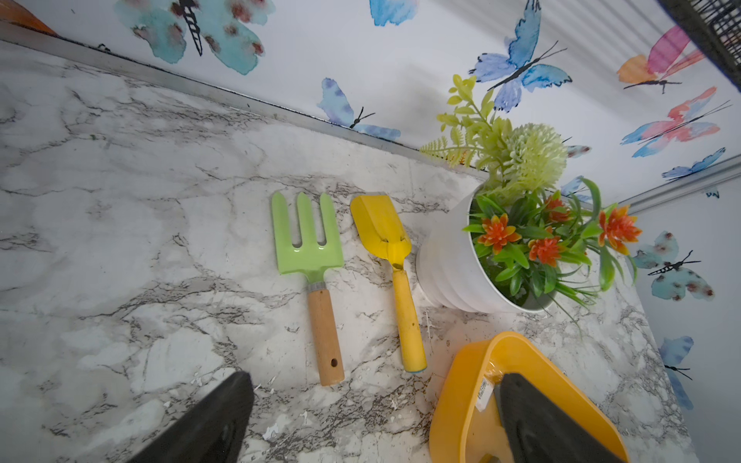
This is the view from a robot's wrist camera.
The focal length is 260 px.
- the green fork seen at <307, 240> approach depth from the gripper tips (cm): 18.9
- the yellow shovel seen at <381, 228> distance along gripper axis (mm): 214
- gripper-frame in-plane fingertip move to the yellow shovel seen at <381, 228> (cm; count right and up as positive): (0.9, -4.3)
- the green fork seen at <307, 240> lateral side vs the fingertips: left
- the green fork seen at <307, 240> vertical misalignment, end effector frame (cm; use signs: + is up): -4.5
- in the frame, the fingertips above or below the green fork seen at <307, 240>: below
